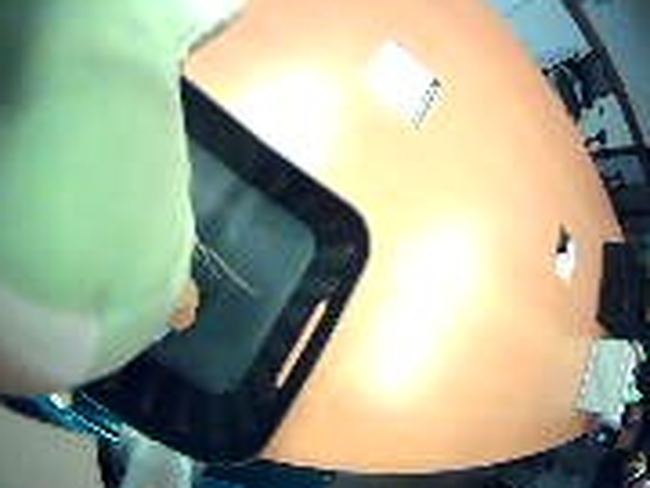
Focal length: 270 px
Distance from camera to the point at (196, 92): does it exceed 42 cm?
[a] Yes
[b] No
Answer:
[b]
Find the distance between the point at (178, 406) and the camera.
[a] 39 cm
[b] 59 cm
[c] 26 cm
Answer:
[c]
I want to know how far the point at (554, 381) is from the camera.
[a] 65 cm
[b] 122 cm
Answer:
[a]
